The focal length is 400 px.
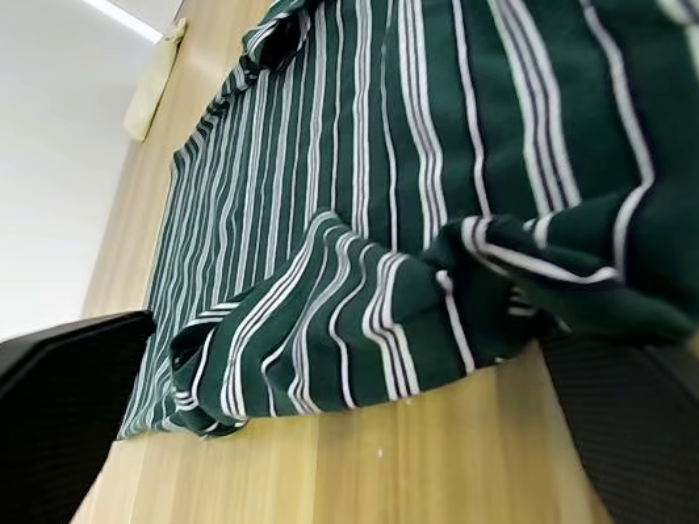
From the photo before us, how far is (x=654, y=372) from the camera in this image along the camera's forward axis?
0.061 metres

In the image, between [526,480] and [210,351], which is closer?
[526,480]

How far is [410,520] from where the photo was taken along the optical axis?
0.353ft

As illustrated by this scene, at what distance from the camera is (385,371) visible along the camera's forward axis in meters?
0.112

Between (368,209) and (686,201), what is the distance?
0.091m

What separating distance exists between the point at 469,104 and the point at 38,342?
12.2cm

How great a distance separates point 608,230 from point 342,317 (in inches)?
2.84

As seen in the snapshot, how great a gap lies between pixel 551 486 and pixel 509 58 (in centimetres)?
11.2

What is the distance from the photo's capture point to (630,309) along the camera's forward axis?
0.220ft

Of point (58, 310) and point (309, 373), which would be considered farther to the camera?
point (58, 310)

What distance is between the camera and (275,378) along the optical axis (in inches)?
5.47

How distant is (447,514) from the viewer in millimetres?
101

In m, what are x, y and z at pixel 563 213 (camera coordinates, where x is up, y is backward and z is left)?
(0.011, -0.092, -0.048)

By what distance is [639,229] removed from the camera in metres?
0.080

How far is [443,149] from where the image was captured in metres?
0.126

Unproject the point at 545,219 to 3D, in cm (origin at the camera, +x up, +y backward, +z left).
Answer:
(0.9, -9.2, -4.5)

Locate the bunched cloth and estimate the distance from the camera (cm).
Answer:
(488, 263), 9.4 cm

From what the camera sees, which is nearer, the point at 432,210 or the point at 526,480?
the point at 526,480
